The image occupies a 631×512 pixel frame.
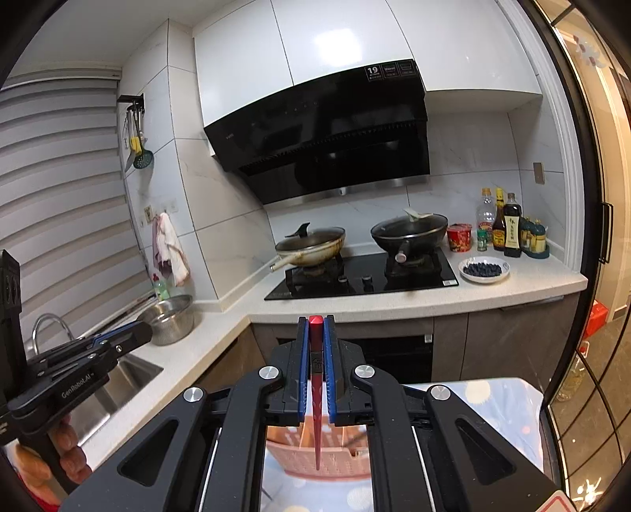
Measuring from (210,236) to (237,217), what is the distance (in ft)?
0.722

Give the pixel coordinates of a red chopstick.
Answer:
(317, 425)

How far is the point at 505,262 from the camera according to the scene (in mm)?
698

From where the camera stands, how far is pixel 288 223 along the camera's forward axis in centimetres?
137.7

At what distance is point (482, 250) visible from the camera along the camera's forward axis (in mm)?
933

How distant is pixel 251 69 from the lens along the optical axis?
2.419 feet

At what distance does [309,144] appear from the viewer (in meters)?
0.872

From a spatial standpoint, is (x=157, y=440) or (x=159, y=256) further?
(x=159, y=256)

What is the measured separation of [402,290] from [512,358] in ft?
1.757

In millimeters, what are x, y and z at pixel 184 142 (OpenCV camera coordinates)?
(-544, -502, 807)

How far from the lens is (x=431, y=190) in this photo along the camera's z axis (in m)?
1.080

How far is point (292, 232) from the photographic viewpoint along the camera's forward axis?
4.571 ft

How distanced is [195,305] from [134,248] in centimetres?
46.6

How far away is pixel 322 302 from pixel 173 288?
27.88 inches

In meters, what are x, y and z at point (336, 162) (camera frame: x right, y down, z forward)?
(0.089, -0.468, 1.043)

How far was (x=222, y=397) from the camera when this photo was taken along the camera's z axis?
0.073 m

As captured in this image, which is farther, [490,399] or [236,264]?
[236,264]

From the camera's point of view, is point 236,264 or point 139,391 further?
point 236,264
